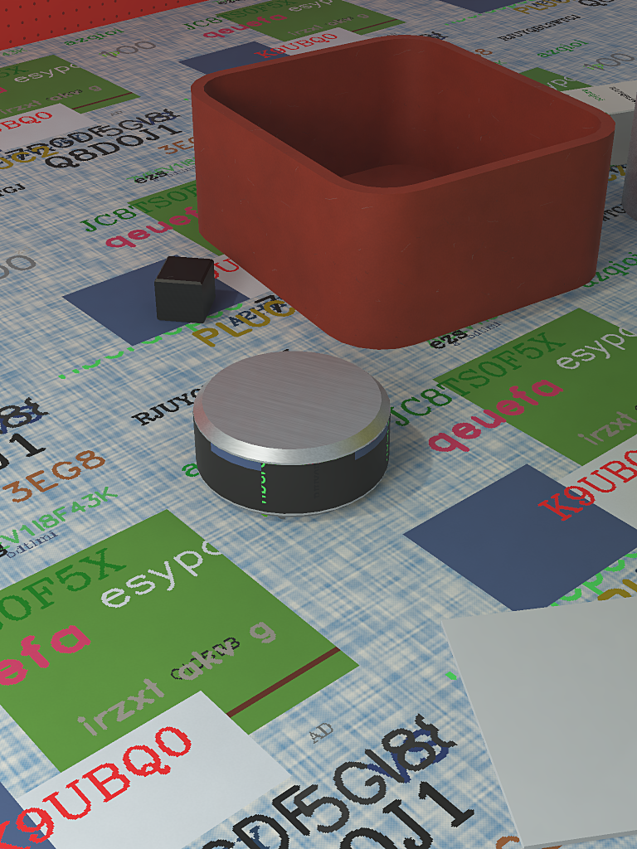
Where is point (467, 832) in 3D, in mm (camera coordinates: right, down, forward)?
(47, 130, 420)

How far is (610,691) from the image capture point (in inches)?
18.41

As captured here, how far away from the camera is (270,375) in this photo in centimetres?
58.0

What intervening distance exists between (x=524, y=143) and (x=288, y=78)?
0.144 m

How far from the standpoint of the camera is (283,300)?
2.323 ft

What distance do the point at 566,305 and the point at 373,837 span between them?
364 millimetres

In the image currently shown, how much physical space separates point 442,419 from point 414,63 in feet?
0.974

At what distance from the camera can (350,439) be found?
54.1 cm

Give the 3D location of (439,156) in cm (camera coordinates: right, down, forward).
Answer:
(7.6, -16.9, 83.1)

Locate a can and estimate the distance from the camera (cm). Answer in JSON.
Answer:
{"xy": [292, 434], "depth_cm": 54.3}

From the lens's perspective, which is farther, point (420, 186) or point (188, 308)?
point (188, 308)

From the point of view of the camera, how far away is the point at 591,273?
724 millimetres

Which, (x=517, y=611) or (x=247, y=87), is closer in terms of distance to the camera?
(x=517, y=611)

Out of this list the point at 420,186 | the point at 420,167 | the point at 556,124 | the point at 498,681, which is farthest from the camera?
the point at 420,167

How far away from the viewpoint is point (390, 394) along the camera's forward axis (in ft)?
2.073

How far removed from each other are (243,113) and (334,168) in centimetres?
8.2

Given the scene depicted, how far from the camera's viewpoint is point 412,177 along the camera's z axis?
0.833 metres

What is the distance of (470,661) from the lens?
48.0 centimetres
